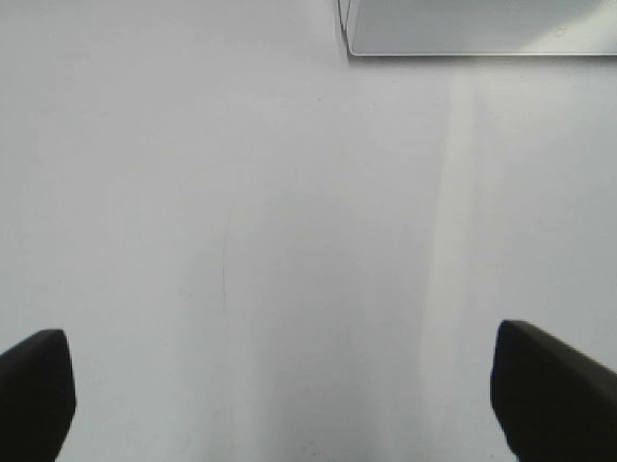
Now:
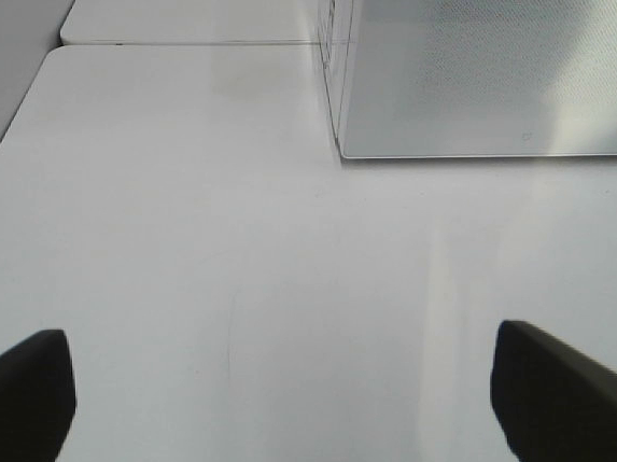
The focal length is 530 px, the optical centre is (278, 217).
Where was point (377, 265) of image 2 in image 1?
[384, 180]
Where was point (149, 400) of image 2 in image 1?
[141, 324]
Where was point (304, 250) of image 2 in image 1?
[305, 162]
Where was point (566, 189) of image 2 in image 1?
[597, 93]
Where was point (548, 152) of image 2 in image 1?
[582, 50]
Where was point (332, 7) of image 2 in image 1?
out of view
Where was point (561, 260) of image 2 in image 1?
[584, 175]
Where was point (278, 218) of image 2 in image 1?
[277, 125]
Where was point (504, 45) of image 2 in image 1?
out of view
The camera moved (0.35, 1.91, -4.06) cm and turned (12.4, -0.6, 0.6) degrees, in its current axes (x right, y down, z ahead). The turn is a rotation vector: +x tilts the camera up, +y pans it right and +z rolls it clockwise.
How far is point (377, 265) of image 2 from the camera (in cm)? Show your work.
Same point in image 1: (384, 180)
Lens distortion: small
With the camera's turn undone = (384, 180) rotated by (-12.4, 0.6, -0.6) degrees = (391, 294)
Shift in y = 294 - 265 = 29 px
Pixels from centre = 294 - 217 = 77 px
Depth = (focal length × move down - pixels from centre × move ahead) / shift = (530 × 1.91 - 77 × (-4.06)) / 29 = (1012.3 - (-312.62)) / 29 = 1324.92 / 29 = 45.7 cm
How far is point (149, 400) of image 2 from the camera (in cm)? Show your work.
Same point in image 1: (141, 324)
Lens distortion: small
With the camera's turn undone = (141, 324) rotated by (-12.4, 0.6, -0.6) degrees = (139, 452)
Shift in y = 452 - 400 = 52 px
Pixels from centre = 452 - 217 = 235 px
Depth = (focal length × move down - pixels from centre × move ahead) / shift = (530 × 1.91 - 235 × (-4.06)) / 52 = (1012.3 - (-954.1)) / 52 = 1966.4 / 52 = 37.8 cm
